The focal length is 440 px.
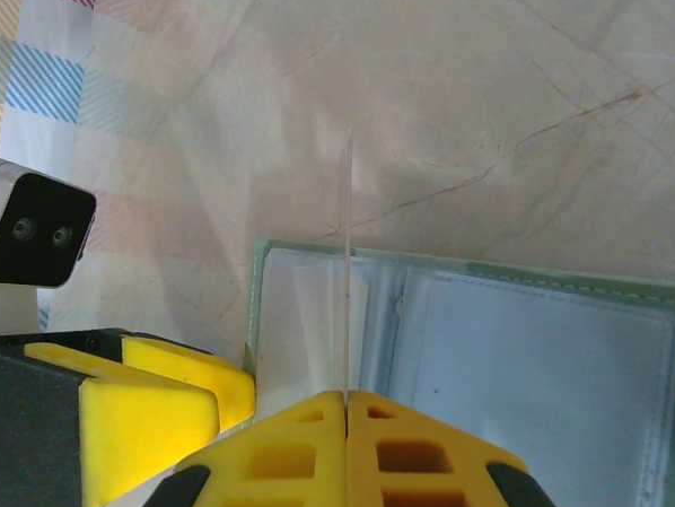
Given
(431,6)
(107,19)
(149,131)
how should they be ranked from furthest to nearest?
(107,19) → (149,131) → (431,6)

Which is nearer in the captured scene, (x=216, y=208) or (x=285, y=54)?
(x=285, y=54)

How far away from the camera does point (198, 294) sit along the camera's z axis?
0.241 m

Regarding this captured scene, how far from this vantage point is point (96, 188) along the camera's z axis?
44.8 centimetres

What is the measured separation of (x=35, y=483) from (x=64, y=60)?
2.251 ft

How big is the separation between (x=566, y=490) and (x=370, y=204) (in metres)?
0.096

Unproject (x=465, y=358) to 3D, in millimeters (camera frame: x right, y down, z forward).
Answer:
(33, 27, 113)

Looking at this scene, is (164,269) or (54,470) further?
(164,269)

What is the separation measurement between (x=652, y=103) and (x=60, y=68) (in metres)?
0.739

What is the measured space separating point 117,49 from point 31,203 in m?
0.383

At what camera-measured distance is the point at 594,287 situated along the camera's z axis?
95 mm

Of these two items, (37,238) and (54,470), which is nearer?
(54,470)

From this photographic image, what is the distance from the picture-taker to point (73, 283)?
465 millimetres

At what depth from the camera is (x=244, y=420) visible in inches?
7.02

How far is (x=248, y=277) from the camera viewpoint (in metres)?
0.204

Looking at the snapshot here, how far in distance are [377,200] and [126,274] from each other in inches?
10.14

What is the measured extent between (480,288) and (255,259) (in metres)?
0.114

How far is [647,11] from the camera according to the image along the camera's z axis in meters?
0.095

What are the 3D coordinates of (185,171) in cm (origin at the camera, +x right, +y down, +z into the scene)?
(-9.5, -5.1, 27.6)

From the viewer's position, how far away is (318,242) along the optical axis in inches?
6.65

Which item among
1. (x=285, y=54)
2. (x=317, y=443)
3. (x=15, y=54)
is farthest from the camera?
(x=15, y=54)

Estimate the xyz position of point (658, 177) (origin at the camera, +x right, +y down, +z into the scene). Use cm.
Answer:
(6.6, -1.6, 9.0)

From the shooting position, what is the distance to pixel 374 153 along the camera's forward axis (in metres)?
0.153
